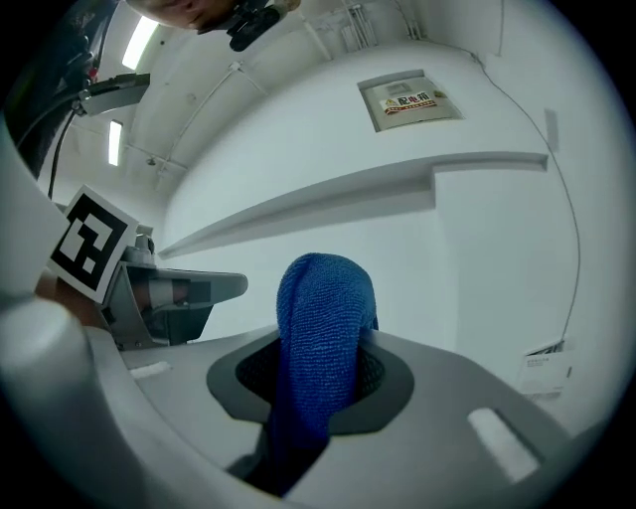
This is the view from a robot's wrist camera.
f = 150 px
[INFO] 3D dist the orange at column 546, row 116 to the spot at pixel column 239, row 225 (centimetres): not in the image
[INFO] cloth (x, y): column 323, row 318
